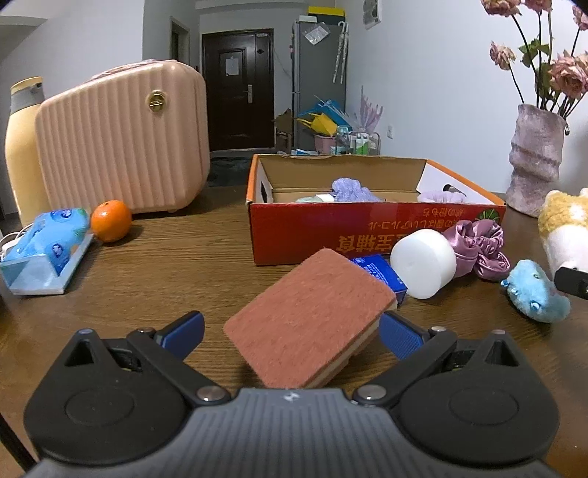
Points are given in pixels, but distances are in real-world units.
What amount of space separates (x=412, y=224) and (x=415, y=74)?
56.81 inches

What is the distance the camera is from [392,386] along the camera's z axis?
0.205 ft

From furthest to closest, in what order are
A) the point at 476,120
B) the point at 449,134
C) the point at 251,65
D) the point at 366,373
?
the point at 251,65, the point at 449,134, the point at 476,120, the point at 366,373

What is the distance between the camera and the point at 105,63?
172.5 cm

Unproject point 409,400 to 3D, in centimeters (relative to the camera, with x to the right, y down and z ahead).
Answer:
(2.8, 3.7, 5.4)

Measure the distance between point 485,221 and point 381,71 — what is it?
1.911 meters

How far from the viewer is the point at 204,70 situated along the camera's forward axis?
3713 millimetres

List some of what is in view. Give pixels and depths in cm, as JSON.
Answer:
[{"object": "red cardboard box", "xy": [315, 235], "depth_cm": 27.3}, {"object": "brown-topped sponge", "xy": [312, 320], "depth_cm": 16.4}]

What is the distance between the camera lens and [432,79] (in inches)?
41.96

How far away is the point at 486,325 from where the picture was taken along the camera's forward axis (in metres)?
0.202

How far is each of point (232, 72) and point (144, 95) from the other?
4453 millimetres

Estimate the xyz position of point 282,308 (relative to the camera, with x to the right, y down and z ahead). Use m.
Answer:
(-0.007, 0.040, 0.174)

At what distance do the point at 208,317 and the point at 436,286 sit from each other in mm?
200

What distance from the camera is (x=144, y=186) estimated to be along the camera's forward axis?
1.194 feet

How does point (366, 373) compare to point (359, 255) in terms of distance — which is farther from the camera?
point (359, 255)

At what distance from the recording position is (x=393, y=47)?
137.9cm

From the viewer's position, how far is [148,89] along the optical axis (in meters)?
0.293

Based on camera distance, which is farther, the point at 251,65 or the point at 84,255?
the point at 251,65
